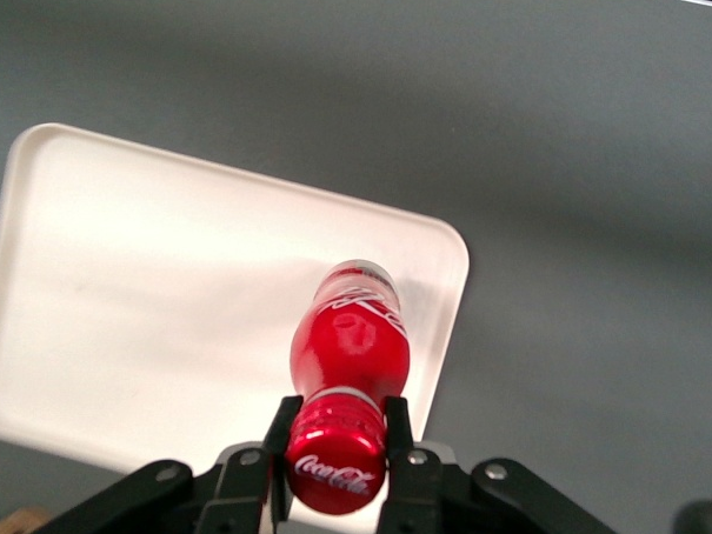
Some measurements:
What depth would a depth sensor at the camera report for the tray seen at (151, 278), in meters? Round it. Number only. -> 0.37
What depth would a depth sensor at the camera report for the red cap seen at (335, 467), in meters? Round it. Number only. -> 0.11
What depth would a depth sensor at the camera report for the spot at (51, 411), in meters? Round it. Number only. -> 0.38
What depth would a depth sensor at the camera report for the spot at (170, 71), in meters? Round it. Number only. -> 0.36
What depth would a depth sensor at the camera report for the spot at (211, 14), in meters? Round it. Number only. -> 0.36
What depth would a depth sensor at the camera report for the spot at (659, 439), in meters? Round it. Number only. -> 0.36
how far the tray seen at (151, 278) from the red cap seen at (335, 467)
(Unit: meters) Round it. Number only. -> 0.31
